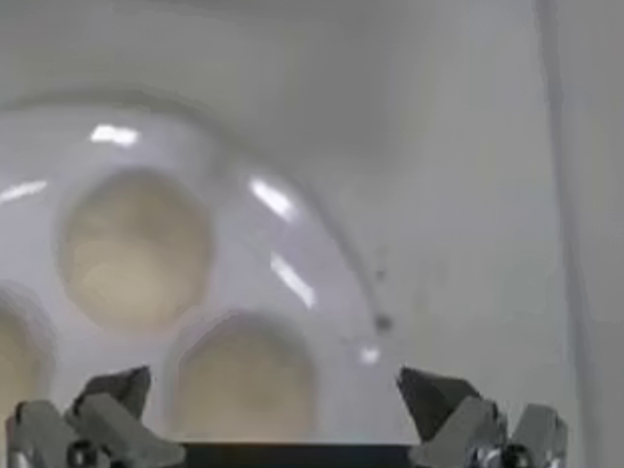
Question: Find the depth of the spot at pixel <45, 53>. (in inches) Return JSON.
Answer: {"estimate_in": 13.5}

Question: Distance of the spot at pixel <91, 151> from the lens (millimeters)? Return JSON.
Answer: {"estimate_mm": 332}

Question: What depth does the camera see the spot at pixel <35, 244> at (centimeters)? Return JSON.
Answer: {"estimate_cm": 32.2}

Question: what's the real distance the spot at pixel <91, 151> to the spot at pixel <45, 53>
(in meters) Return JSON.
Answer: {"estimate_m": 0.064}

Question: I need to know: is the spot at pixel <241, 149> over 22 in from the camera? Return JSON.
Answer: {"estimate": false}

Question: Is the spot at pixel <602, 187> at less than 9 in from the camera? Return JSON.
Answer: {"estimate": false}

